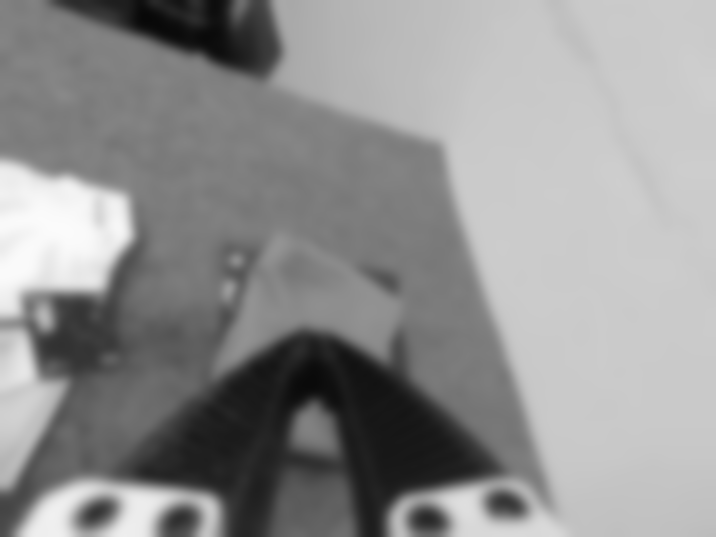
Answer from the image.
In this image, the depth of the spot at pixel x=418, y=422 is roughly 9.8 centimetres.
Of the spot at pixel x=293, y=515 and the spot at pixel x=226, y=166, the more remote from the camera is the spot at pixel x=226, y=166.
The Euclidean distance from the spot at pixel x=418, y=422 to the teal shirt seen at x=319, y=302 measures 33.3 centimetres.
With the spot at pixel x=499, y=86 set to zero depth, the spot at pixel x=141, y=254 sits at -26.9 centimetres.
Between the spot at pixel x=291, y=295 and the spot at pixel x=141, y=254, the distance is 12.3 centimetres.
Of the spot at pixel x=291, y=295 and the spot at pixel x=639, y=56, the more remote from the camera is the spot at pixel x=639, y=56.
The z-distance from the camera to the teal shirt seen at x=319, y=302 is 42.8 centimetres.
